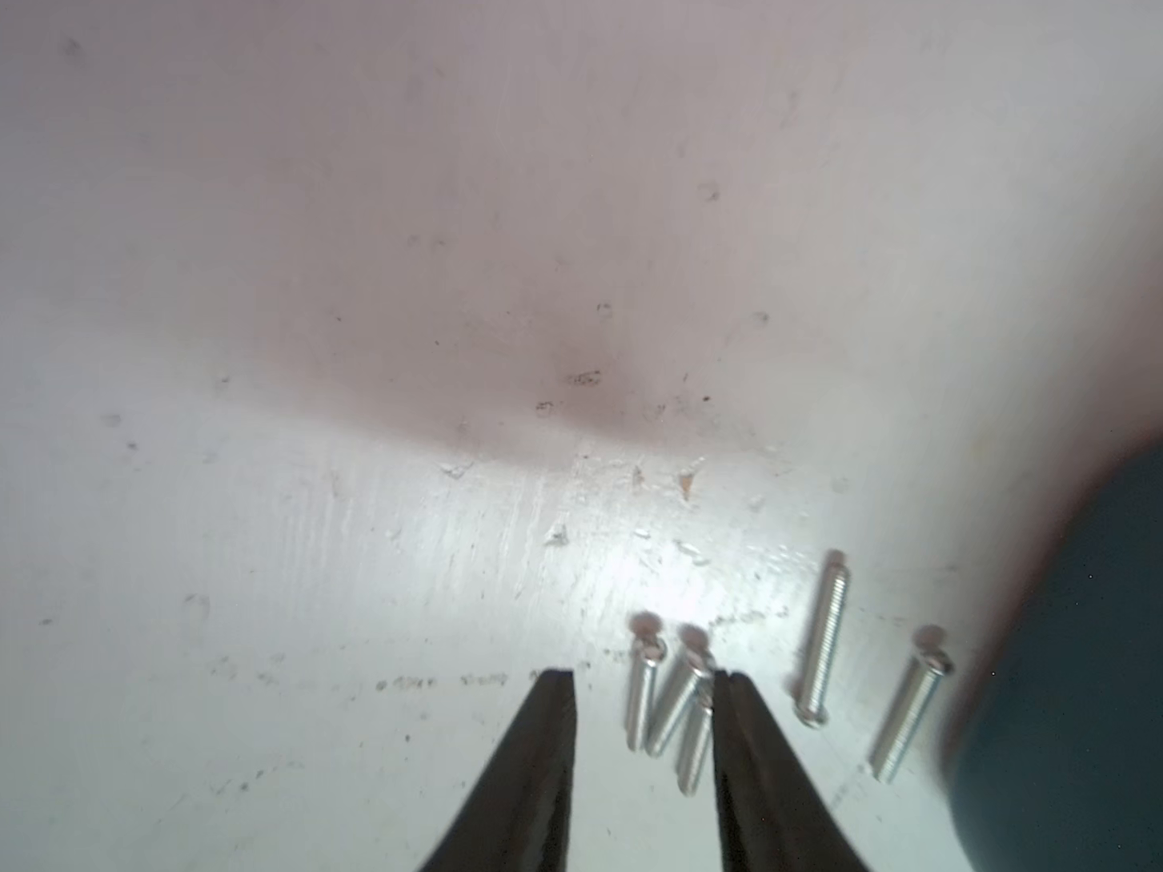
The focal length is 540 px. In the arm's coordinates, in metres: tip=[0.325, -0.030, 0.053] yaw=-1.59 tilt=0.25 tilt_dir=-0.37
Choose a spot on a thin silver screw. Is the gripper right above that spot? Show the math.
Thin silver screw: pixel (928, 669)
Spot straight below the gripper: (623, 564)
Offset right in the image ≈ 0.085 m
Offset up in the image ≈ -0.032 m
Image right, in the arm's axes = (cos(yaw), sin(yaw)) = (cos(-1.59), sin(-1.59)) = (-0.019, -1.000)
Image up, in the arm's axes = (-sin(yaw), cos(yaw)) = (1.000, -0.019)
Move = offset right * image right + offset up * image up = 0.085 * (-0.019, -1.000) + (-0.032) * (1.000, -0.019) = (-0.034, -0.084) m
Goal = tip + move = (0.325, -0.030) + (-0.034, -0.084) = (0.291, -0.114) m
Length of the move = sqrt((-0.034)^2 + (-0.084)^2) = 0.091 m
Lined up (within 0.02 m)? 0.091 >= 0.02, so no
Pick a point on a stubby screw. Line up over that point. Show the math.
Stubby screw: pixel (688, 779)
Spot straight below the gripper: (623, 564)
Offset right in the image ≈ 0.018 m
Offset up in the image ≈ -0.067 m
Image right, in the arm's axes = (cos(yaw), sin(yaw)) = (cos(-1.59), sin(-1.59)) = (-0.019, -1.000)
Image up, in the arm's axes = (-sin(yaw), cos(yaw)) = (1.000, -0.019)
Move = offset right * image right + offset up * image up = 0.018 * (-0.019, -1.000) + (-0.067) * (1.000, -0.019) = (-0.067, -0.017) m
Goal = tip + move = (0.325, -0.030) + (-0.067, -0.017) = (0.258, -0.047) m
Length of the move = sqrt((-0.067)^2 + (-0.017)^2) = 0.069 m
Lined up to begin with (within 0.02 m)? 0.069 >= 0.02, so no
